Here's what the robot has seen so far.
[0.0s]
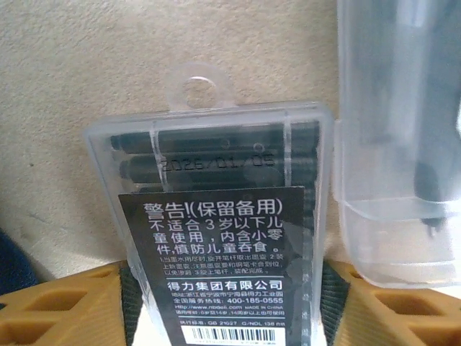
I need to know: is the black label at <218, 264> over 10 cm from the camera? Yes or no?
No
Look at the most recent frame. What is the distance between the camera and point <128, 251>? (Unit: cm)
Around 7.6 cm
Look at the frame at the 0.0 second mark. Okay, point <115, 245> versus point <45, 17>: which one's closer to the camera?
Point <45, 17>
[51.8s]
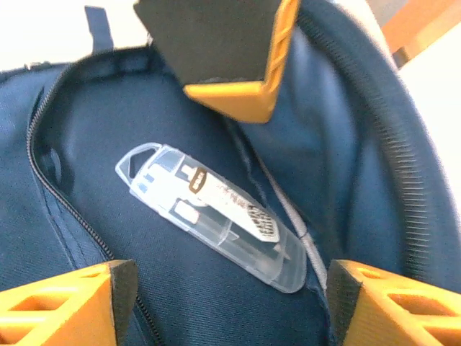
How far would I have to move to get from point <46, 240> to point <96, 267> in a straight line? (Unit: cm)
Around 11.0 cm
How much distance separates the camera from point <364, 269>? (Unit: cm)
Around 8.3 cm
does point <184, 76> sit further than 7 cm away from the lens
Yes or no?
Yes
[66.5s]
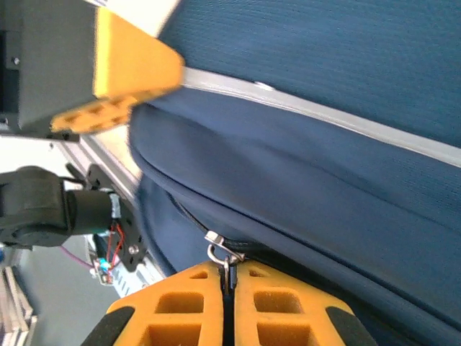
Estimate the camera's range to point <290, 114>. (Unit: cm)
Around 10.2 cm
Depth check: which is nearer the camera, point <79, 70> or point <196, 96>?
Point <79, 70>
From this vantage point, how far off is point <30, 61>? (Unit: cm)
Around 9.8 cm
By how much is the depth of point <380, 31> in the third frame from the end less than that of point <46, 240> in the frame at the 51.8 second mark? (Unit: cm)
11.4 cm
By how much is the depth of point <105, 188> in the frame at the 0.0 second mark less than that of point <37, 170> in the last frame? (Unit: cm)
26.6 cm
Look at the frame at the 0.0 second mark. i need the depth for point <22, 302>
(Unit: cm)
Around 6.5 cm
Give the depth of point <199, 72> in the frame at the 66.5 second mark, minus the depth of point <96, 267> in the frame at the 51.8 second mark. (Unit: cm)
3.5 cm
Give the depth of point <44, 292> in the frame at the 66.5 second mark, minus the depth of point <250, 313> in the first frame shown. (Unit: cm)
48.3 cm
